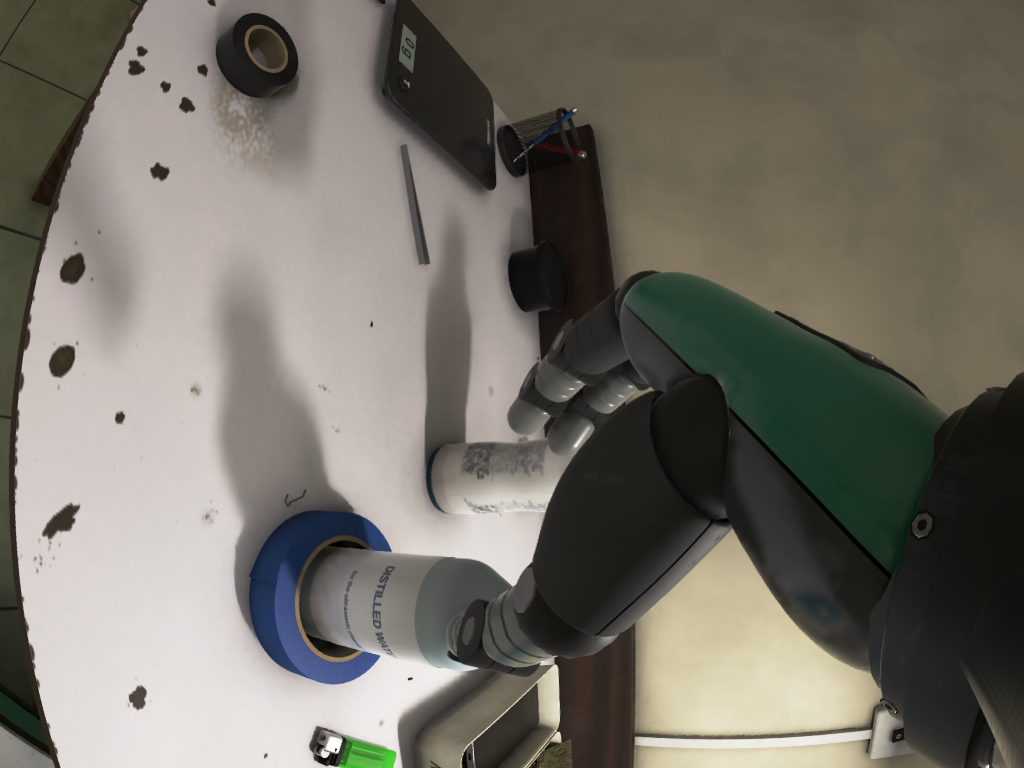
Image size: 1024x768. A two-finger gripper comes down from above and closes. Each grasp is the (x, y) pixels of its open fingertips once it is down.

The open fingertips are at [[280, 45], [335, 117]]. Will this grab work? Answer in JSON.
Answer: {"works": false, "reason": "finger_hits_object"}

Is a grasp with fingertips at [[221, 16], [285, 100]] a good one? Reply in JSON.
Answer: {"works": true}

